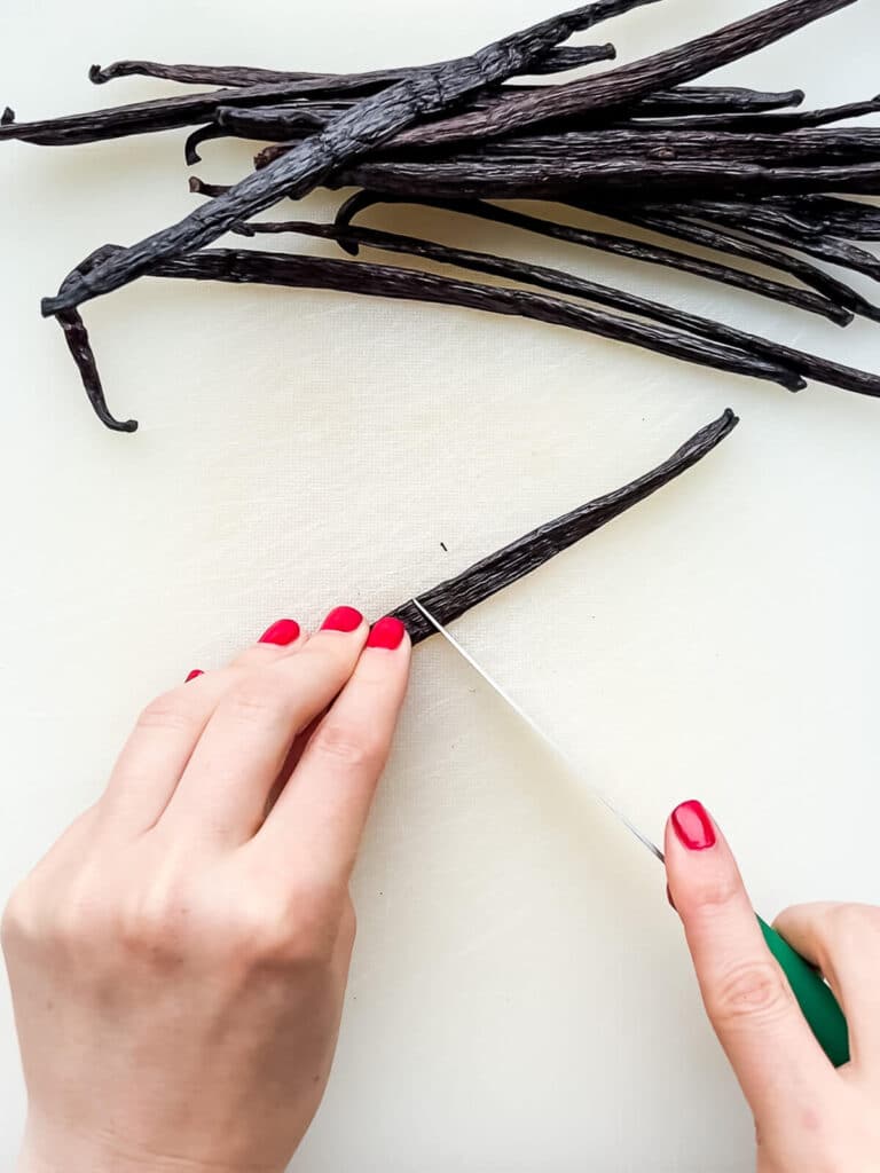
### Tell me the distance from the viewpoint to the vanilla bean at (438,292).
317mm

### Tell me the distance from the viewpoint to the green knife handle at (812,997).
268mm

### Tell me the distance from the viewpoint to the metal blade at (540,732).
320mm

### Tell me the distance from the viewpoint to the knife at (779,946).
272mm

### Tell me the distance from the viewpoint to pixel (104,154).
325mm

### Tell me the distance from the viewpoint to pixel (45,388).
324mm

